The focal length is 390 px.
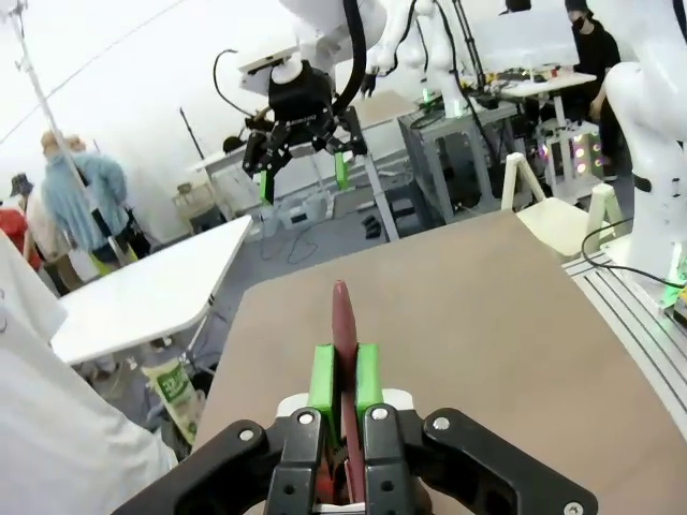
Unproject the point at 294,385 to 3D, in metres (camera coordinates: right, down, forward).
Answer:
(-0.075, 0.176, 0.549)

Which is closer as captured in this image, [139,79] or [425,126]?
[425,126]

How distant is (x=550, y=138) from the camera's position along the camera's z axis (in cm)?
227.7

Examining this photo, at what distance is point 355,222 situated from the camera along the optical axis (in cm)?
332.3

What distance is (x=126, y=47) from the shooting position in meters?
3.191

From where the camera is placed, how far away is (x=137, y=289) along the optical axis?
1.145m

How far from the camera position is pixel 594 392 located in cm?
36.0

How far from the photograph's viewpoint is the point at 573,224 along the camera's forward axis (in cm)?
97.8

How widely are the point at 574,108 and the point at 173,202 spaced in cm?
407.8

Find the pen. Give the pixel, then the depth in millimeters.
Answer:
(341, 327), 145 millimeters

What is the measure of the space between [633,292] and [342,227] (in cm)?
281.9

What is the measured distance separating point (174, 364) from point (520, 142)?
94.78 inches

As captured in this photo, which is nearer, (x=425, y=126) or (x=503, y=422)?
(x=503, y=422)

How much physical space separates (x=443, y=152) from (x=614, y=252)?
2249 millimetres

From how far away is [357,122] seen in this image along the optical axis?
43.4cm

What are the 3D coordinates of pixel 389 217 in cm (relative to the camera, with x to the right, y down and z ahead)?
(26.4, -29.1, 234.8)

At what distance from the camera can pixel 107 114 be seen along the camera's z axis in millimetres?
3547

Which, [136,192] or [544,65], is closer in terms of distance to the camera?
[544,65]
